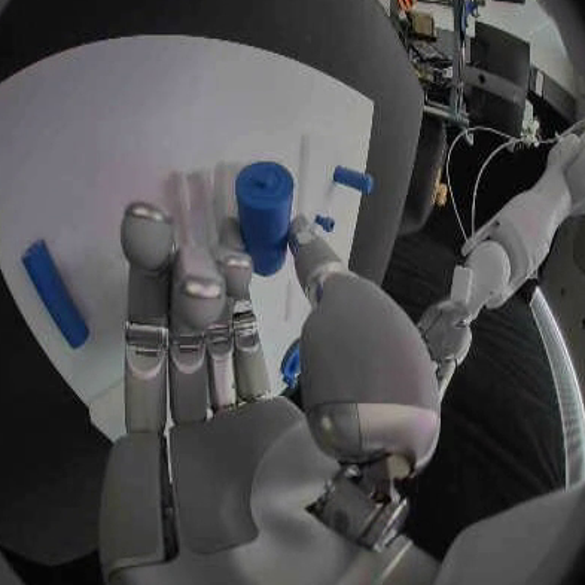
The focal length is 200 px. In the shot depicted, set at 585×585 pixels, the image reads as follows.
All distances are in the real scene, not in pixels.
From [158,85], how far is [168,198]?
0.054 m

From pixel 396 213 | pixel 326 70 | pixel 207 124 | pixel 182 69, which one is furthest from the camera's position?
pixel 396 213

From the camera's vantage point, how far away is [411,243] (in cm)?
211.2

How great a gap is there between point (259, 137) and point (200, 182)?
5.3 cm

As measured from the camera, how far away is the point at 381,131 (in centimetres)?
28.2

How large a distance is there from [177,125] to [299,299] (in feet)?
0.681

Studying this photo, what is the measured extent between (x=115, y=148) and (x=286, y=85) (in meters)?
0.126

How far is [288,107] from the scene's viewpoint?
133mm

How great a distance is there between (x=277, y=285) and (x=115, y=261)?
6.07 inches

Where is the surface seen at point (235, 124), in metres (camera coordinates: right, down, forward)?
(-0.035, -0.089, 0.110)

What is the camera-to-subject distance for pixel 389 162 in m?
0.355

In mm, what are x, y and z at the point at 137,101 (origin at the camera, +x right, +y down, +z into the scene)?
(-77, -78, 63)

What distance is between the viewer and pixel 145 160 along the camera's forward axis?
7.9 centimetres

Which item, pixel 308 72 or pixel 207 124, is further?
pixel 308 72

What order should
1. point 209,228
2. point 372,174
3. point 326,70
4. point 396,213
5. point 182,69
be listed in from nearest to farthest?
1. point 182,69
2. point 209,228
3. point 326,70
4. point 372,174
5. point 396,213

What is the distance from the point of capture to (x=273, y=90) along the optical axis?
0.385 ft

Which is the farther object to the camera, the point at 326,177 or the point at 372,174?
the point at 372,174

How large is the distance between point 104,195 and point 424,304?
1752mm

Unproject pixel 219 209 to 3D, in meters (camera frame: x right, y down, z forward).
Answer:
(-0.050, -0.046, 0.127)

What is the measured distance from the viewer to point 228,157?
116mm

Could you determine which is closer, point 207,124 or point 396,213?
point 207,124

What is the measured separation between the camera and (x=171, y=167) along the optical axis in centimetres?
9.2

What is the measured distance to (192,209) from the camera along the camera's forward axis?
0.369 ft
